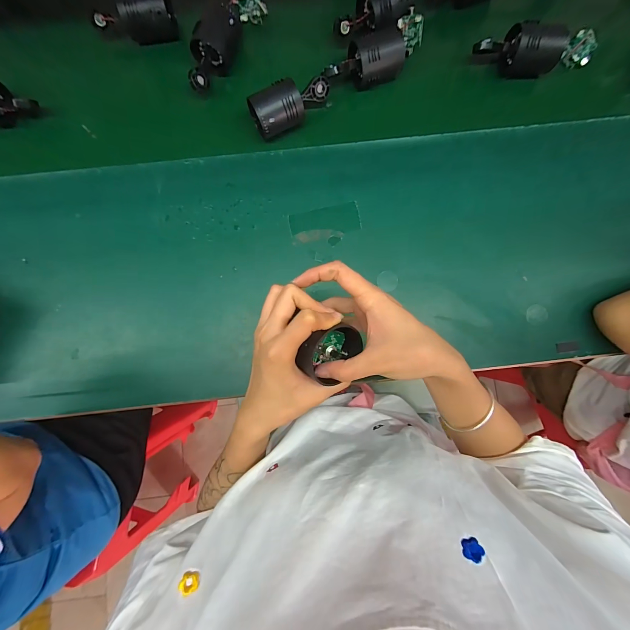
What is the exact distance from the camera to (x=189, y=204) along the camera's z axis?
1.428ft

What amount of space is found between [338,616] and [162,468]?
118.8cm

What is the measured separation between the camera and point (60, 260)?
422mm

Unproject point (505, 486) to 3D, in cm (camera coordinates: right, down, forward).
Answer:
(15.4, 13.8, 24.4)

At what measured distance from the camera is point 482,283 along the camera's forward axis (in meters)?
0.434

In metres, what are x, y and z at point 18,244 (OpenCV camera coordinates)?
(-0.421, -0.100, 0.429)

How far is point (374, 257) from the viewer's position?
43.3 cm

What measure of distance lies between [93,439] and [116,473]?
3.16 inches

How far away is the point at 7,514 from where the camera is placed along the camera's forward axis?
33.8cm

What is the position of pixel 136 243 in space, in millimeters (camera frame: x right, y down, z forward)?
(-253, -101, 428)

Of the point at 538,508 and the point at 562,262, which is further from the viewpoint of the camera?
the point at 562,262

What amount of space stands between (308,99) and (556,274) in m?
0.438

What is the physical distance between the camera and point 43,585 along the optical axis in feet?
1.477

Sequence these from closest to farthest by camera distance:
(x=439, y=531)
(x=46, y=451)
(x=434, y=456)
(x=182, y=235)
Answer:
1. (x=439, y=531)
2. (x=434, y=456)
3. (x=182, y=235)
4. (x=46, y=451)

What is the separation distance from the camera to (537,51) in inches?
16.91

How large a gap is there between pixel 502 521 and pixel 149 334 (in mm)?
429

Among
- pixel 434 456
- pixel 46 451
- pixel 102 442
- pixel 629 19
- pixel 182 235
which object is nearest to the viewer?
pixel 434 456

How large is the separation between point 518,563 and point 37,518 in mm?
612

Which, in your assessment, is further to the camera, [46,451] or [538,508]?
[46,451]

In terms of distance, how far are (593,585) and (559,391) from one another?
590mm

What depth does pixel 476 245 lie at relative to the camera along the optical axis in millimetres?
438

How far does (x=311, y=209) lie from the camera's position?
43.7cm

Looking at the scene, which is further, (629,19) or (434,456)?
(629,19)
